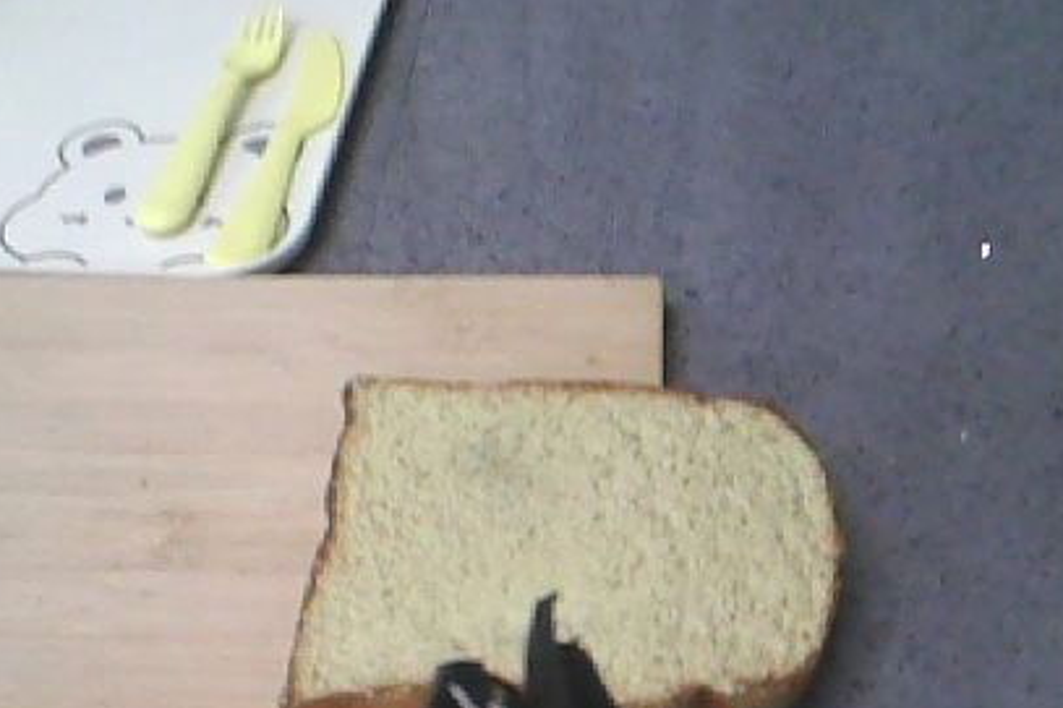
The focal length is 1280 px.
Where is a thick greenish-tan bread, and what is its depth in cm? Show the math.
Location: (568, 542)
Opposite edges: (319, 555), (838, 582)
Span in the image = √((838 − 319)² + (582 − 555)²) = 520 px
Actual span ≈ 13.8 cm
Distance = focal length × actual span ÷ span in the image = 1280 × 13.8 ÷ 520 = 34.0 cm
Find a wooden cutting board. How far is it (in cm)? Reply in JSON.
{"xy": [35, 620], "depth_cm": 36.5}
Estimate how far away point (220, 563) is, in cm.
37.4
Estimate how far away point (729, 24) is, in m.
0.579
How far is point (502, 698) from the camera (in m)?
0.104
